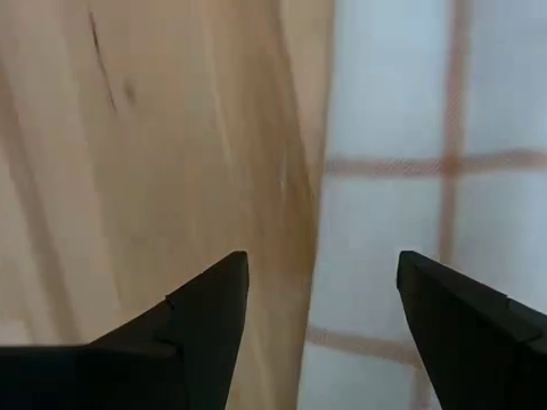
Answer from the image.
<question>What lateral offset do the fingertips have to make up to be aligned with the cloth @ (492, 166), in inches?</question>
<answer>Best guess: 2.7 in right.</answer>
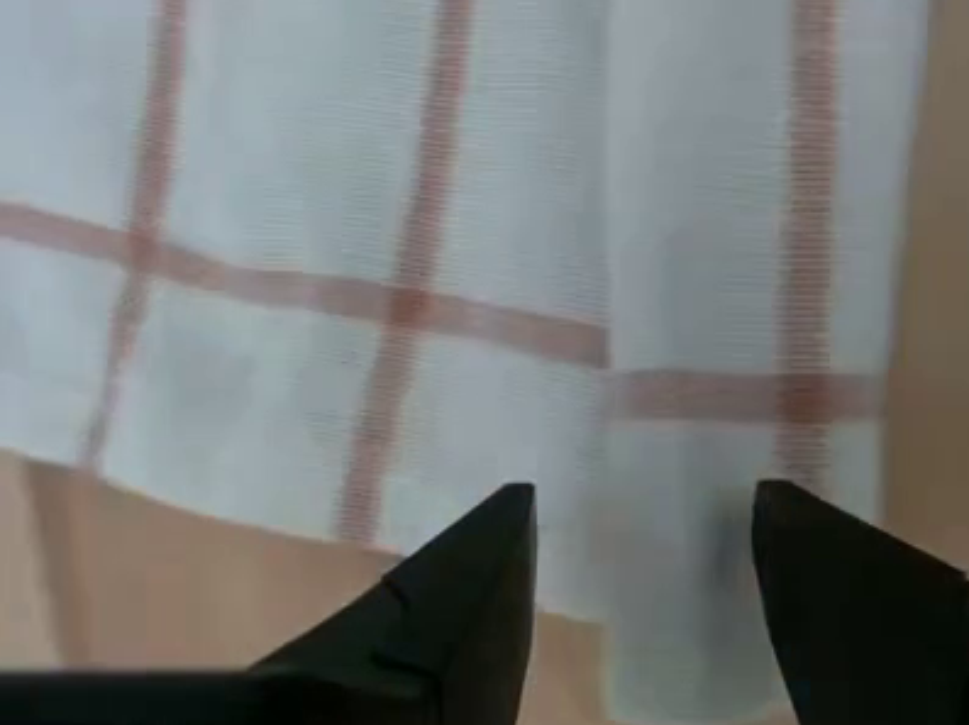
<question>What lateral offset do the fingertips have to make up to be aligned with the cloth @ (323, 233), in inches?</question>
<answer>Best guess: 2.3 in left.</answer>
